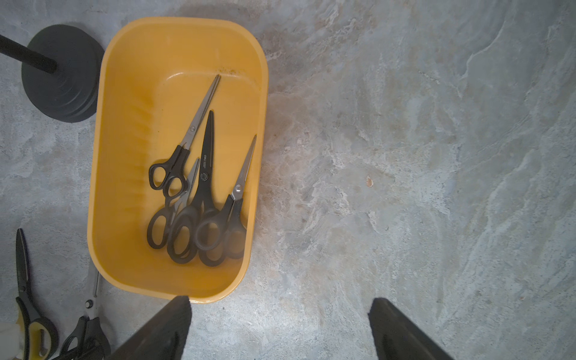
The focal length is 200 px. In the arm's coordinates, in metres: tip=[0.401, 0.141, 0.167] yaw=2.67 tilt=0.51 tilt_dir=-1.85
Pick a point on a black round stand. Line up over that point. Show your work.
Black round stand: at (61, 58)
Spot straight below the gripper: (294, 240)
Error right in the image ≈ -0.293 m
Error up in the image ≈ 0.213 m
Image right, in the arm's axes = (cos(yaw), sin(yaw)) = (cos(2.67), sin(2.67)) = (-0.891, 0.454)
Image up, in the arm's axes = (-sin(yaw), cos(yaw)) = (-0.454, -0.891)
Move = error right × image right + error up × image up = -0.293 × (-0.891, 0.454) + 0.213 × (-0.454, -0.891) = (0.164, -0.323) m
Target = tip + move = (0.401, 0.141) + (0.164, -0.323) = (0.565, -0.182) m
Distance to move = √(0.164² + (-0.323)²) = 0.362 m
Lined up to begin with (within 0.02 m)? 0.362 ≥ 0.02, so no
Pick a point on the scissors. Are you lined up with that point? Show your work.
Scissors: at (172, 166)
Spot straight below the gripper: (294, 240)
Error right in the image ≈ -0.151 m
Error up in the image ≈ 0.085 m
Image right, in the arm's axes = (cos(yaw), sin(yaw)) = (cos(2.67), sin(2.67)) = (-0.891, 0.454)
Image up, in the arm's axes = (-sin(yaw), cos(yaw)) = (-0.454, -0.891)
Move = error right × image right + error up × image up = -0.151 × (-0.891, 0.454) + 0.085 × (-0.454, -0.891) = (0.096, -0.144) m
Target = tip + move = (0.401, 0.141) + (0.096, -0.144) = (0.497, -0.003) m
Distance to move = √(0.096² + (-0.144)²) = 0.173 m
Lined up (within 0.02 m)? 0.173 ≥ 0.02, so no
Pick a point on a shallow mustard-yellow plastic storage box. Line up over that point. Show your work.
Shallow mustard-yellow plastic storage box: at (166, 55)
Spot straight below the gripper: (294, 240)
Error right in the image ≈ -0.142 m
Error up in the image ≈ 0.198 m
Image right, in the arm's axes = (cos(yaw), sin(yaw)) = (cos(2.67), sin(2.67)) = (-0.891, 0.454)
Image up, in the arm's axes = (-sin(yaw), cos(yaw)) = (-0.454, -0.891)
Move = error right × image right + error up × image up = -0.142 × (-0.891, 0.454) + 0.198 × (-0.454, -0.891) = (0.037, -0.241) m
Target = tip + move = (0.401, 0.141) + (0.037, -0.241) = (0.438, -0.100) m
Distance to move = √(0.037² + (-0.241)²) = 0.244 m
Lined up to begin with (within 0.02 m)? 0.244 ≥ 0.02, so no
